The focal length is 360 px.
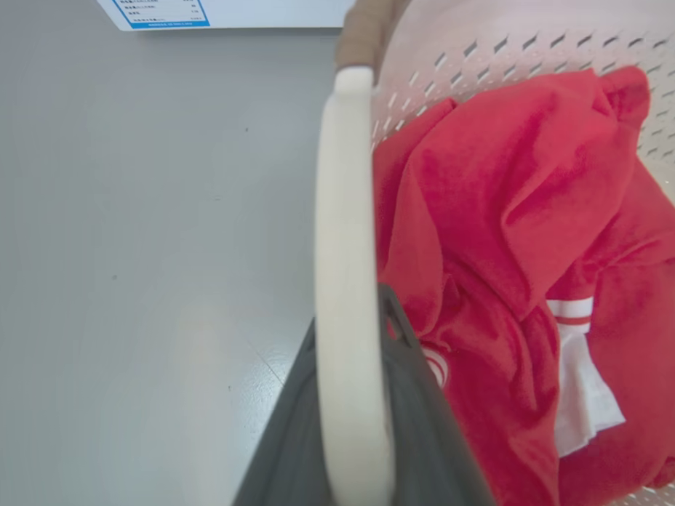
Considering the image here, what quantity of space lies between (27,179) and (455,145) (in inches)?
9.52

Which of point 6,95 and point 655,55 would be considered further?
point 6,95

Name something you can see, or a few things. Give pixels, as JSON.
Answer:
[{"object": "white loop handle", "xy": [345, 210]}]

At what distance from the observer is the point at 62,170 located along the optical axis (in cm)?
21.4

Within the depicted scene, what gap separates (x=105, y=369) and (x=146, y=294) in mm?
47

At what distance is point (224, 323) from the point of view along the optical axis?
211 mm

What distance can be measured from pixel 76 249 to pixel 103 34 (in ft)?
0.44

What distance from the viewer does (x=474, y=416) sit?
0.488 feet

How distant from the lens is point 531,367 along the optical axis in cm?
14.3

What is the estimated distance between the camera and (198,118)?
8.52 inches

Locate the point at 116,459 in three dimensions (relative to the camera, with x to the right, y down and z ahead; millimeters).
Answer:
(-123, 115, 203)

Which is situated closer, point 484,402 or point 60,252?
point 484,402

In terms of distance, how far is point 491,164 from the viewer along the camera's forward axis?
5.32 inches

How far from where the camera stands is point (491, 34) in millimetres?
127

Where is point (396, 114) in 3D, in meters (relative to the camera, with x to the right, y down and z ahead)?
(0.024, -0.057, 0.142)

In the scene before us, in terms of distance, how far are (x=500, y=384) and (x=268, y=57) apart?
223 millimetres

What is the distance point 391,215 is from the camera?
0.447 ft

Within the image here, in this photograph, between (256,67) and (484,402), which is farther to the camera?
(256,67)
